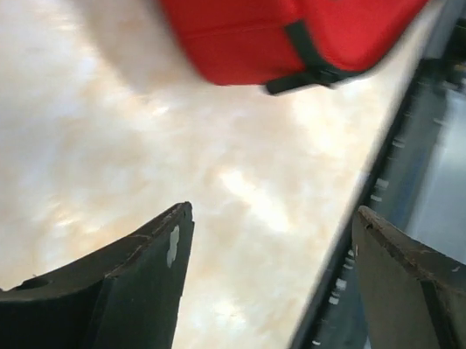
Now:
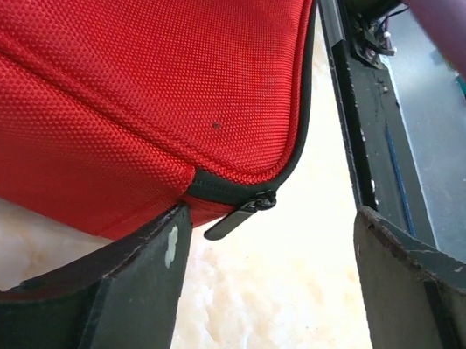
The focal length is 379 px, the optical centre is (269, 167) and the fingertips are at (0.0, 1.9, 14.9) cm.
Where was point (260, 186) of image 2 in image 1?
[331, 68]
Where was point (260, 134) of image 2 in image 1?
[353, 32]
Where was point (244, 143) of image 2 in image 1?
[341, 28]
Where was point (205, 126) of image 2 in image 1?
out of view
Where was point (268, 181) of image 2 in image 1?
[338, 70]
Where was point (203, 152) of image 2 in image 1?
[315, 9]
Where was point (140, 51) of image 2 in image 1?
out of view
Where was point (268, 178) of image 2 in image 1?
[339, 68]
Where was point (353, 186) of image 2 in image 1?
[362, 172]
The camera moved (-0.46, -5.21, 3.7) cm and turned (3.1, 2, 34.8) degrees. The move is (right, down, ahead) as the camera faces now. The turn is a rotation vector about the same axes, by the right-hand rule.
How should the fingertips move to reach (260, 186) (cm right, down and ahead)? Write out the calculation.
Match in image 1: (331, 68)
Lens distortion: small
Corrected for the turn = (331, 68) rotated by (-3.1, -2, -34.8) degrees = (257, 75)
Parallax in y = 75 - 186 = -111 px
Pixels from centre = 75 - 167 = -92 px
Depth = (focal length * move down - pixels from centre * move ahead) / parallax = (379 * (-5.21) - (-92) * 3.7) / (-111) = (-1974.59 - (-340.4)) / (-111) = -1634.19 / (-111) = 14.7 cm
Right of the camera = (x - centre x) * depth / focal length = (260 - 269) * 14.7 / 379 = -0.3 cm
Down from the camera = (y - centre y) * depth / focal length = (186 - 167) * 14.7 / 379 = 0.7 cm
From the fingertips = (right, down, depth) - fingertips = (-0.3, 0.7, 14.7) - (0.0, 1.9, 14.9) = (-0.3, -1.2, -0.2) cm
Between the fingers? maybe
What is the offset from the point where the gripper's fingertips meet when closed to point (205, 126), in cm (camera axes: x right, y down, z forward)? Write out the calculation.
Match in image 1: out of view, so can't triangulate
Estimated depth ≈ 14.4 cm
Right of the camera = (x - centre x) * depth / focal length = (205 - 269) * 14.4 / 379 = -2.4 cm
Down from the camera = (y - centre y) * depth / focal length = (126 - 167) * 14.4 / 379 = -1.6 cm
From the fingertips = (right, down, depth) - fingertips = (-2.4, -1.6, 14.4) - (0.0, 1.9, 14.9) = (-2.4, -3.5, -0.5) cm
Between the fingers? no
